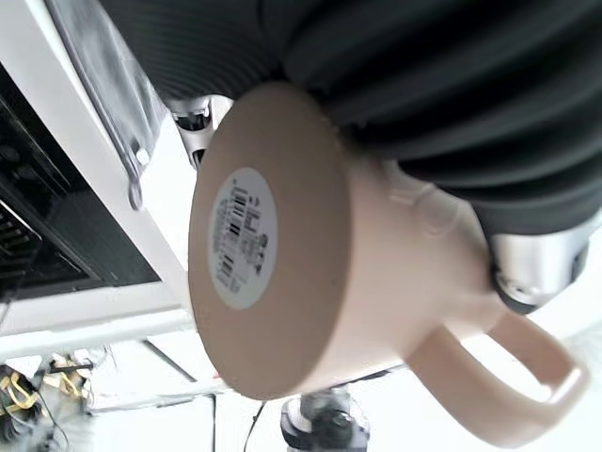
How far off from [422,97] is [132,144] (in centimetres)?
31.4

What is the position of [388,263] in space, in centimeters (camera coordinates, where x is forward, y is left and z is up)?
(6.5, -1.8, -0.5)

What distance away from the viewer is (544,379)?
0.091 m

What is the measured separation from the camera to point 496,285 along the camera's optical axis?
0.298ft

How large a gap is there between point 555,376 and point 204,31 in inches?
5.22

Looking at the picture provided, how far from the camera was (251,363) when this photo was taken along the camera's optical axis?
8.2cm

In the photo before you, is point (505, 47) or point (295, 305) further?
point (295, 305)

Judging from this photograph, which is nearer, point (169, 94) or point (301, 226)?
point (301, 226)

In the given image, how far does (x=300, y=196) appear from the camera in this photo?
0.067 m

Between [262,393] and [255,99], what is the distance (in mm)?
78

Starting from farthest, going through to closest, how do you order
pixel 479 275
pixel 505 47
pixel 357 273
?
pixel 479 275
pixel 357 273
pixel 505 47

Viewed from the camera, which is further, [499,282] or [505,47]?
[499,282]

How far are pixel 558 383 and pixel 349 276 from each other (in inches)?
3.08

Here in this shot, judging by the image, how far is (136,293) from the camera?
19.33 inches

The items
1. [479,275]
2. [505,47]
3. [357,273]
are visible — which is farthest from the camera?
[479,275]

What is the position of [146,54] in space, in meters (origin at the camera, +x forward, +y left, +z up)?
(0.072, 0.040, 0.047)

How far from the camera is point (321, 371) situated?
0.067 metres

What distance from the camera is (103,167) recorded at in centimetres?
25.8

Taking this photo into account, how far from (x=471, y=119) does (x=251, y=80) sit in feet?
0.180

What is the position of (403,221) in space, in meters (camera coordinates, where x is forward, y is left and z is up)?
(0.066, -0.022, 0.005)

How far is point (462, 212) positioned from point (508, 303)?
0.125 feet

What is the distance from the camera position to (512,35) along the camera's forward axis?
0.126ft

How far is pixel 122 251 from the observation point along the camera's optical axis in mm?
403
